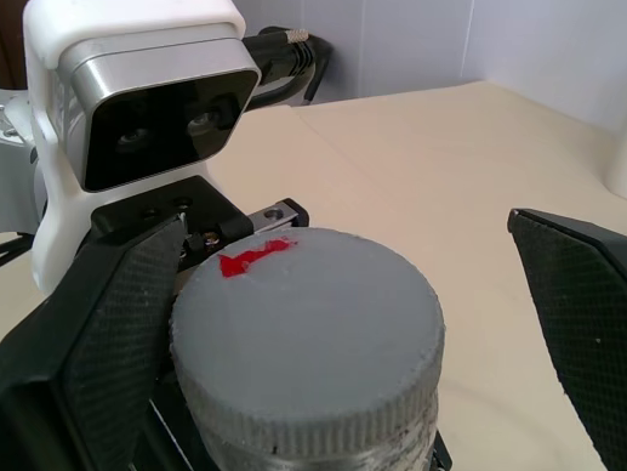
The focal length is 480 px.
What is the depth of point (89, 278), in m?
0.068
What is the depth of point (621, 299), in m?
0.067
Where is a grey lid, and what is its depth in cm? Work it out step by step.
Location: (309, 353)
Edge pixels: (172, 342), (443, 342)
Size in the image = 443 - 172 = 271 px
True size: about 4.4 cm
Distance = focal length * true size / size in the image = 480 * 4.4 / 271 = 7.8 cm
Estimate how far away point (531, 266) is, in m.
0.091
